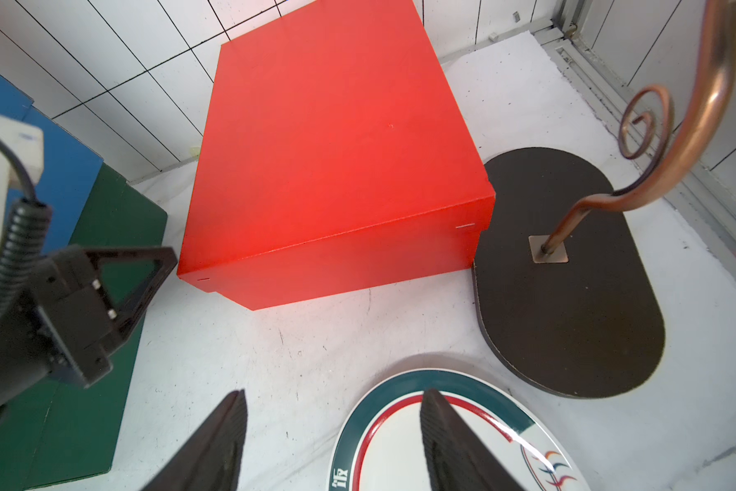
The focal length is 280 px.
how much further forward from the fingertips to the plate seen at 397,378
10.7 cm
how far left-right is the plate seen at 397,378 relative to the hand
right: 5.4 cm
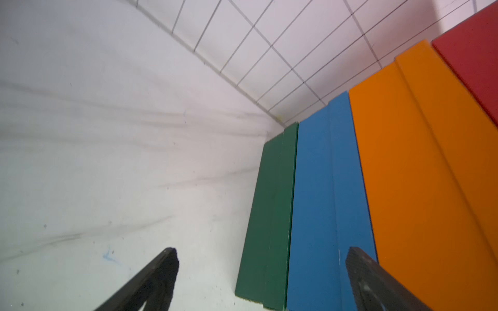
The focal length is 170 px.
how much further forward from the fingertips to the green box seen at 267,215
18.3 cm
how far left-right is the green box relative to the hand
right: 2.3 cm
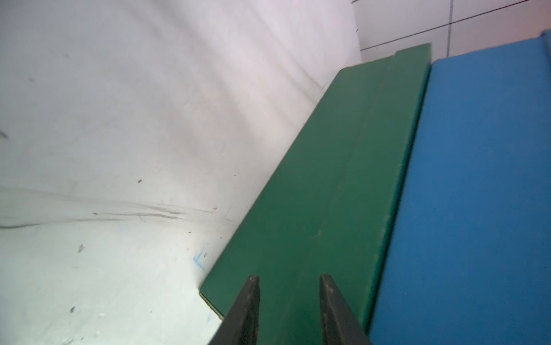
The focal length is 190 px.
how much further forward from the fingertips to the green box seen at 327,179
8.4 cm
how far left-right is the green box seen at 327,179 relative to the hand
right: 4.0 cm
